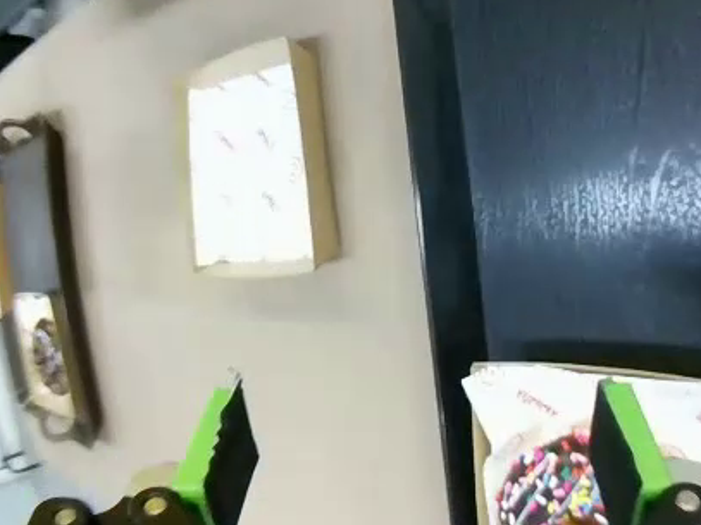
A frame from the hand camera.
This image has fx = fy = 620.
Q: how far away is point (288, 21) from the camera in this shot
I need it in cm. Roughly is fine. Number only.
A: 39
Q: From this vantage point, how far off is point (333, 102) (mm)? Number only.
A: 378
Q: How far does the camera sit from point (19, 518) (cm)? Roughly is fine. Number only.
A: 344
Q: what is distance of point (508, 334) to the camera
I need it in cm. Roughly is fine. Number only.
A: 32
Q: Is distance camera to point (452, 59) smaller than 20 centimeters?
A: No.
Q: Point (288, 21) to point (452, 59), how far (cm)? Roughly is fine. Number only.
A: 14
